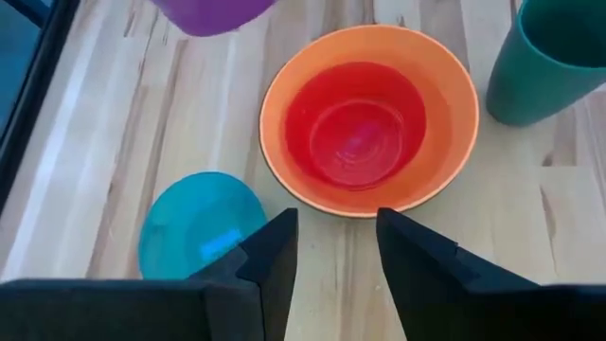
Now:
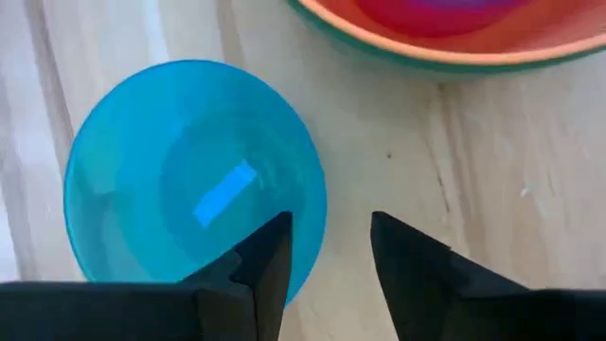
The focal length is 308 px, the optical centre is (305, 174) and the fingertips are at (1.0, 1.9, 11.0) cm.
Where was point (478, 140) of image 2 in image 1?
[361, 249]
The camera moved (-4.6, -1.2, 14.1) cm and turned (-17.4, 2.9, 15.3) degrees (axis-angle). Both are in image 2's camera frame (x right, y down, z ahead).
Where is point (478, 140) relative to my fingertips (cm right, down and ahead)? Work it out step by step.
Same point in image 1: (361, 249)
Lens distortion: small
With the camera's turn undone = (361, 249) rotated by (17.4, -2.9, -15.3) degrees = (349, 140)
Disparity in x = 349 - 478 = -129 px
Pixels from centre = 349 - 305 = 44 px
Depth = (focal length × move right - pixels from centre × move ahead) / disparity = (308 × (-4.6) - 44 × 14.1) / (-129) = (-1416.8 - 620.4) / (-129) = -2037.2 / (-129) = 15.8 cm
Right of the camera = (x - centre x) × depth / focal length = (478 - 305) × 15.8 / 308 = 8.9 cm
Down from the camera = (y - centre y) × depth / focal length = (140 - 174) × 15.8 / 308 = -1.7 cm
Offset = (right, down, depth) - fingertips = (8.9, -1.7, 15.8) - (1.0, 1.9, 11.0) = (7.9, -3.6, 4.8) cm
Would closing now pinch that exact spot? no
